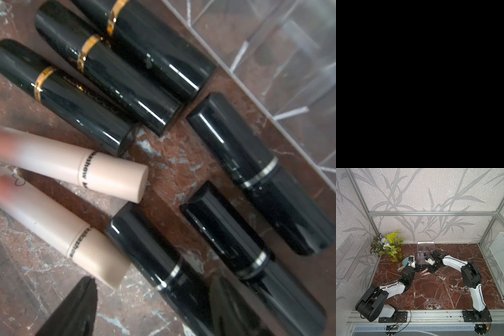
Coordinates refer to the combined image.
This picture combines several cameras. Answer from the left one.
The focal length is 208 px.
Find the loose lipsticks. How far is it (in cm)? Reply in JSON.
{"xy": [107, 67], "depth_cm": 9.3}
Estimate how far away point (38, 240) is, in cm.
13.1
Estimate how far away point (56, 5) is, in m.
0.098
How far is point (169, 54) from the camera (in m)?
0.088
